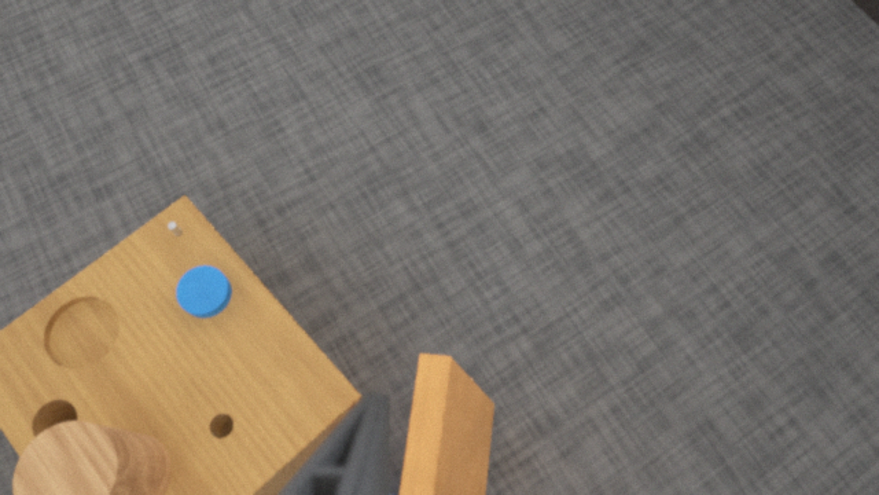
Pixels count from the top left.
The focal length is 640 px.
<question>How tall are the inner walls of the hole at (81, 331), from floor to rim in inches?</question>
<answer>0.2 inches</answer>
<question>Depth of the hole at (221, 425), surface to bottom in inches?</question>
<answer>0.8 inches</answer>
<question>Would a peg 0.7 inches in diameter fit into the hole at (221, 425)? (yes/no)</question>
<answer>no</answer>
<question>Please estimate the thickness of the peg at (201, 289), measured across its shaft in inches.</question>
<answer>1.0 inches</answer>
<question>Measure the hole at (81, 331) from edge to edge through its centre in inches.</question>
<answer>1.5 inches</answer>
